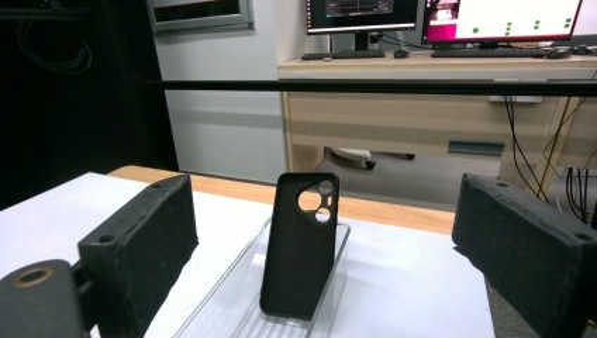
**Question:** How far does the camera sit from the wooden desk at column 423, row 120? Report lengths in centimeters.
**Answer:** 137.8

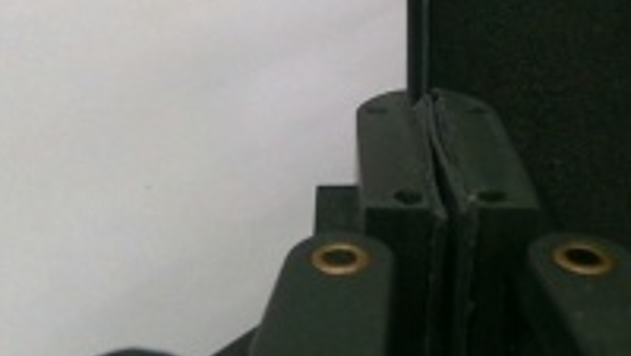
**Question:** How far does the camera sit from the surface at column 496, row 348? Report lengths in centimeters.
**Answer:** 7.1

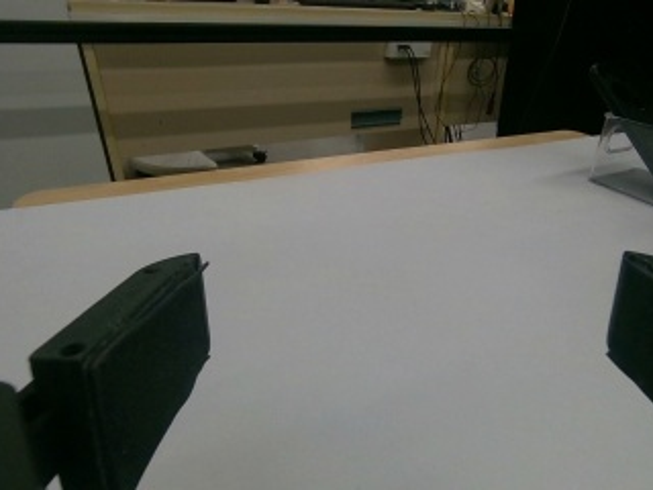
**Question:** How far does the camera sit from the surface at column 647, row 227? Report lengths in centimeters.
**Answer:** 37.1

